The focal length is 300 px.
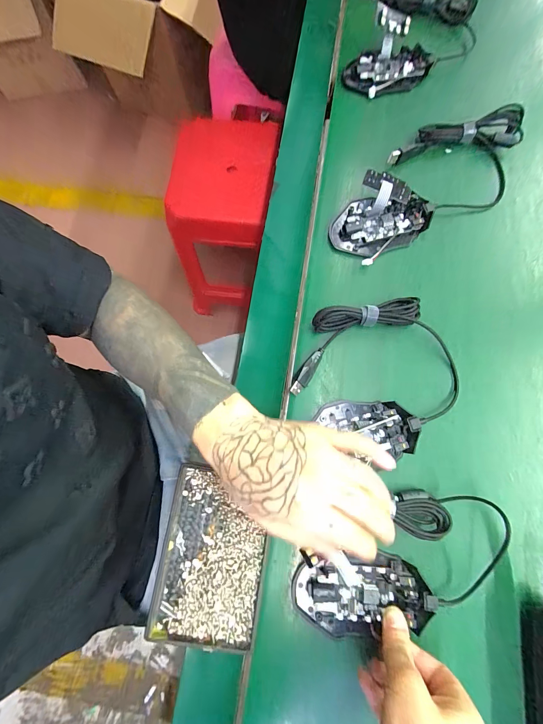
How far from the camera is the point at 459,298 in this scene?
0.345 metres

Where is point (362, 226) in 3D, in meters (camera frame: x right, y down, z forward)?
(0.106, -0.157, 0.349)

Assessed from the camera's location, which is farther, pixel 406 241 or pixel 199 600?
pixel 406 241

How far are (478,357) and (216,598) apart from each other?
1.155 feet

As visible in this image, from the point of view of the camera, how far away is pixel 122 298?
11.37 inches

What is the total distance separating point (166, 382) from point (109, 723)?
1274mm

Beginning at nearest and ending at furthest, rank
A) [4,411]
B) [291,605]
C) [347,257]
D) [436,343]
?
[4,411] < [291,605] < [436,343] < [347,257]

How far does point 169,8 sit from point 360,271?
1423mm

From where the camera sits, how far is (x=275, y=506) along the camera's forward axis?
205mm

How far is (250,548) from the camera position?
26.6cm

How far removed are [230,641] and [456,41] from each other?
793mm

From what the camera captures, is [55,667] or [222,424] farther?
[55,667]

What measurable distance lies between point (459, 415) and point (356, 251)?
0.212 meters

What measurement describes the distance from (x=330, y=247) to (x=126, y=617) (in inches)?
20.42

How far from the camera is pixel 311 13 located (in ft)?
1.477

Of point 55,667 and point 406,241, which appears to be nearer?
point 406,241

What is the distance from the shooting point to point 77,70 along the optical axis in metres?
1.519

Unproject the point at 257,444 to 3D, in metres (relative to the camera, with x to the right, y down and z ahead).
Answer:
(-0.011, 0.062, 0.224)

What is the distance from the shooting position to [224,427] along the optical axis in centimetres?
23.4

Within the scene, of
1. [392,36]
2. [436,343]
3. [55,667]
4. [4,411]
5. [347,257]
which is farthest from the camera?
[55,667]

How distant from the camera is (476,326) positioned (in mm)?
338

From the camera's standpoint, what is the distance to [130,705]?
0.888m

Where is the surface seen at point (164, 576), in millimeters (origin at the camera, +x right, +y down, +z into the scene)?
(-93, 186, 261)
